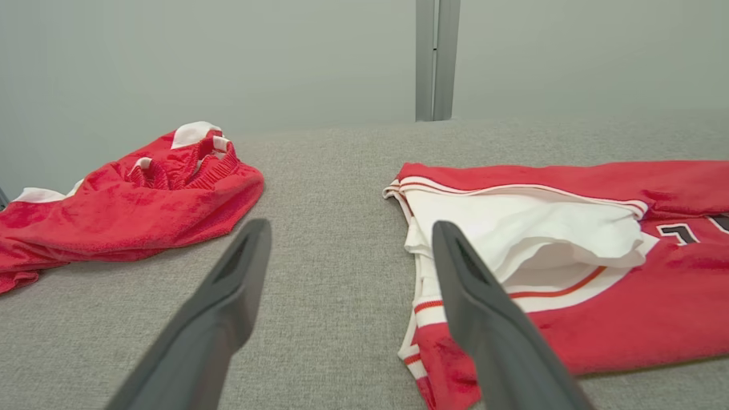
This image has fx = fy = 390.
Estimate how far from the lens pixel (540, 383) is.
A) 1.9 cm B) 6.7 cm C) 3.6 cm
B
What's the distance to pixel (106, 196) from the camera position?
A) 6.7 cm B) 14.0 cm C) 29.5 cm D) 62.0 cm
C
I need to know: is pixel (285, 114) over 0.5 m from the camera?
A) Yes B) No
A
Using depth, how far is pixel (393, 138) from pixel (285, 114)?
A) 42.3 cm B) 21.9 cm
A
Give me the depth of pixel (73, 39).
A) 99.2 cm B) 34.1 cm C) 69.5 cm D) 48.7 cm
C
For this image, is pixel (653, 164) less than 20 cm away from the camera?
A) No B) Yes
A
